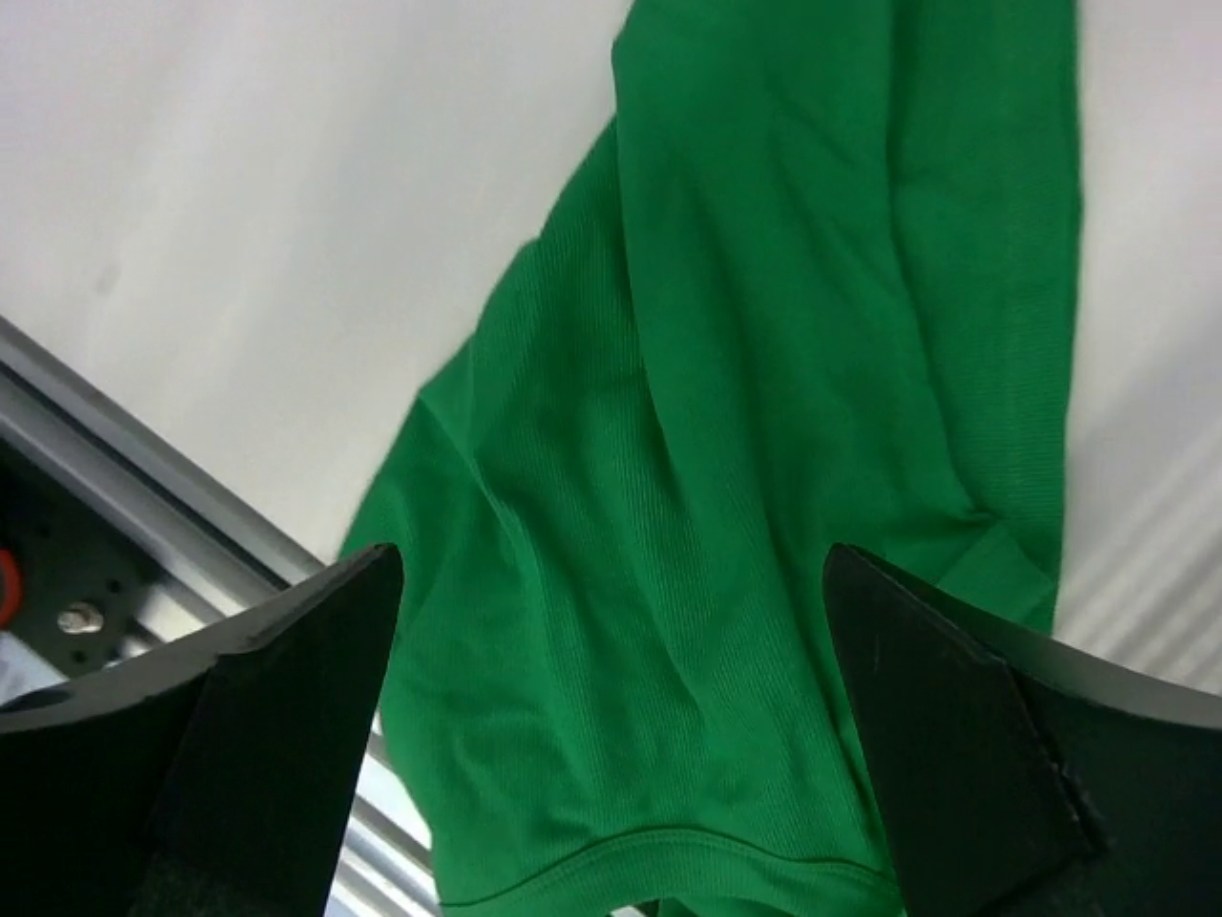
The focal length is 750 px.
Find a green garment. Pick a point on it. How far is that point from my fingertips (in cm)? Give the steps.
Where the fingertips would meet: at (609, 564), depth ~ 14.9 cm
Green garment: at (778, 335), depth ~ 22.6 cm
Forward = object depth - fingertip depth = 22.6 - 14.9 = 7.7 cm
Right of the fingertips ~ 5.0 cm
Down from the fingertips ~ -5.9 cm
Total distance = sqrt(forward**2 + right**2 + down**2) = sqrt(7.7**2 + 5.0**2 + (-5.9)**2) = 10.9 cm
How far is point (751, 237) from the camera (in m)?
0.223
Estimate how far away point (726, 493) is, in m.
0.230
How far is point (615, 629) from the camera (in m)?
0.252
